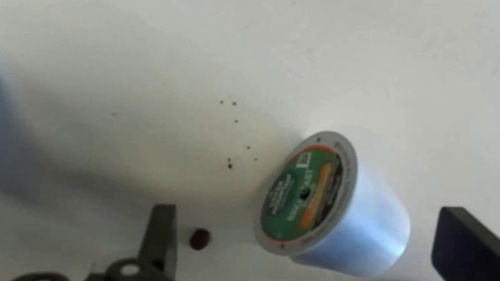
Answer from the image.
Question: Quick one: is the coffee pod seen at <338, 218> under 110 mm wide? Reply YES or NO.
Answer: YES

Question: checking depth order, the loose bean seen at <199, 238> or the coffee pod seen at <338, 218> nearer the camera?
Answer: the coffee pod

